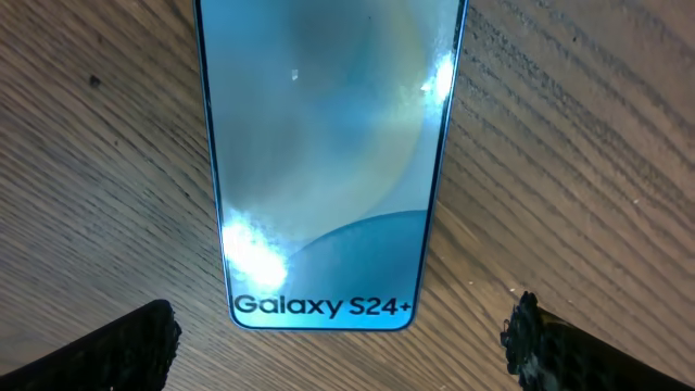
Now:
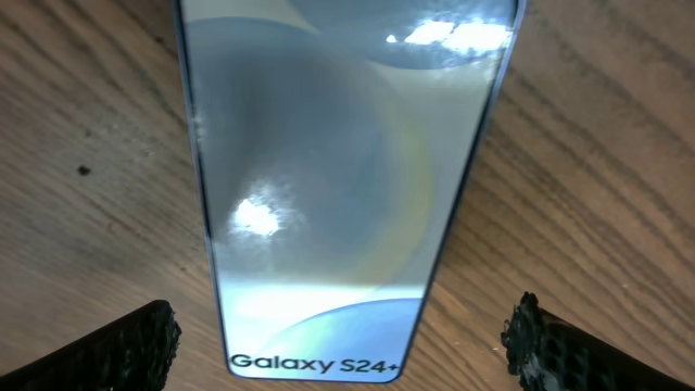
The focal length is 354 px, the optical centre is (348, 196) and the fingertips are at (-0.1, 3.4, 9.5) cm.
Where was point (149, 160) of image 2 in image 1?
[157, 67]
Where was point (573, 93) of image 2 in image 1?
out of view
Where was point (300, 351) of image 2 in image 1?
[306, 288]
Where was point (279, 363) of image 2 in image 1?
[285, 305]
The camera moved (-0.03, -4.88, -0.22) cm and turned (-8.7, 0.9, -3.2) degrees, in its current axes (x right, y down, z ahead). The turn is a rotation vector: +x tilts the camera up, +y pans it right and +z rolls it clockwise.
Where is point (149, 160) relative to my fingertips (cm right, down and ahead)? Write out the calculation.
In image 1: (157, 67)
Lens distortion: small
Corrected for the turn = (157, 67) rotated by (8.7, -0.9, 3.2) degrees = (145, -11)
Shift in y = -11 - 160 = -171 px
Pixels from centre = -11 - 196 = -207 px
Depth = (focal length × move down - pixels from centre × move ahead) / shift = (354 × (-4.88) - (-207) × (-0.22)) / (-171) = (-1727.52 - 45.54) / (-171) = -1773.06 / (-171) = 10.4 cm
Right of the camera = (x - centre x) × depth / focal length = (149 - 348) × 10.4 / 354 = -5.8 cm
Down from the camera = (y - centre y) × depth / focal length = (160 - 196) × 10.4 / 354 = -1.1 cm
Offset = (right, down, depth) - fingertips = (-5.8, -1.1, 10.4) - (-0.1, 3.4, 9.5) = (-5.7, -4.5, 0.9) cm
If I closed now, would that point be between the fingertips? no
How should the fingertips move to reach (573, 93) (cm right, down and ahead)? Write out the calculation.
In image 1: out of view, so can't triangulate
Depth by eye ≈ 9.7 cm
Right of the camera = (x - centre x) × depth / focal length = (573 - 348) × 9.7 / 354 = 6.2 cm
Down from the camera = (y - centre y) × depth / focal length = (93 - 196) × 9.7 / 354 = -2.8 cm
Offset = (right, down, depth) - fingertips = (6.2, -2.8, 9.7) - (-0.1, 3.4, 9.5) = (6.3, -6.2, 0.2) cm
If I closed now, would that point be between the fingertips? no
